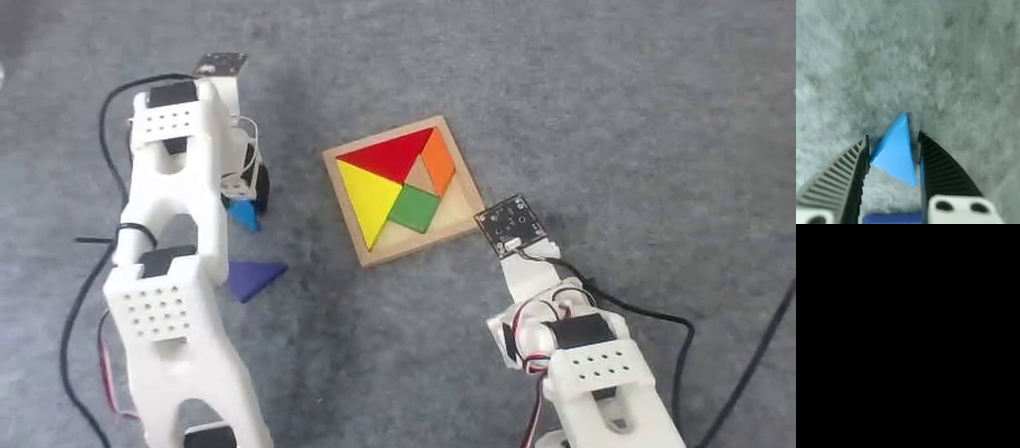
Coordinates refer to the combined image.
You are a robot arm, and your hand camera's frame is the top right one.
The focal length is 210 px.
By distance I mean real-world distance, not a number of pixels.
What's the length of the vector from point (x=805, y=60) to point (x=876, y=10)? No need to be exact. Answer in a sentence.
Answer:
Measured point to point, point (x=805, y=60) and point (x=876, y=10) are 4 centimetres apart.
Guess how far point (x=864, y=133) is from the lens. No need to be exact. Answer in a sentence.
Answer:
Point (x=864, y=133) lies at roughly 12 centimetres from the camera.
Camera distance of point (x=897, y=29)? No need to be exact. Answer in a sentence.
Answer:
The range from the camera to point (x=897, y=29) is 10 centimetres.
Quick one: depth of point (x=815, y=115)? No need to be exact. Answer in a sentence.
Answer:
Relative to the camera, point (x=815, y=115) sits at a depth of 11 centimetres.
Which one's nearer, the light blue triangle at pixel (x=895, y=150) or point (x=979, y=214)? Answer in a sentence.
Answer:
For the light blue triangle at pixel (x=895, y=150) versus point (x=979, y=214), closer to the camera is point (x=979, y=214).
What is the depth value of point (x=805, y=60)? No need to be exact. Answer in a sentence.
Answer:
The depth of point (x=805, y=60) is 10 centimetres.
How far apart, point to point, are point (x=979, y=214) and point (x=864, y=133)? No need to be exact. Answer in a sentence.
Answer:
Point (x=979, y=214) and point (x=864, y=133) sit about 7 centimetres from each other.
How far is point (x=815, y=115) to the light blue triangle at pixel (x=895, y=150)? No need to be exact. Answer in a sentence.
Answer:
The distance of point (x=815, y=115) from the light blue triangle at pixel (x=895, y=150) is about 5 centimetres.
